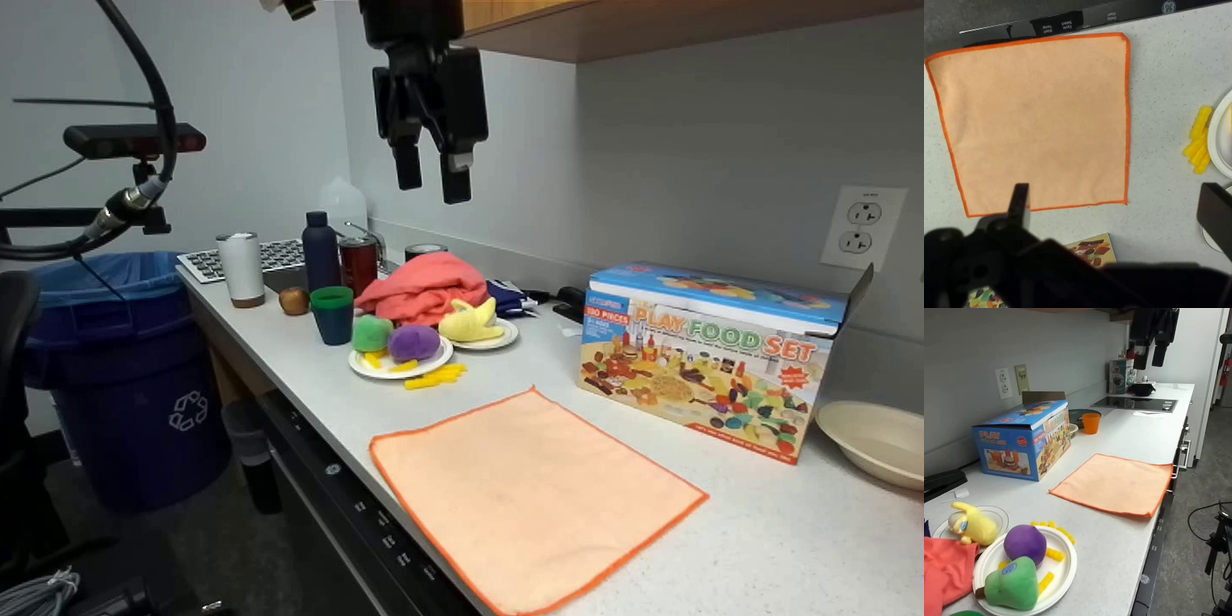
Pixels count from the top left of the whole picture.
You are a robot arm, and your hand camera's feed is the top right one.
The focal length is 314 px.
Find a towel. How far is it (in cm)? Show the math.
Location: (1037, 124)
Edge pixels: (943, 132), (1129, 117)
Apparent size = √((1129 - 943)² + (132 - 117)²) = 187 px
Actual size ≈ 28.2 cm
Depth = focal length · actual size / apparent size = 314 · 28.2 / 187 = 47.4 cm
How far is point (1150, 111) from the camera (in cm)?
46.9
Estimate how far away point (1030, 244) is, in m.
0.098
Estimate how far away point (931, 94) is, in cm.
45.2
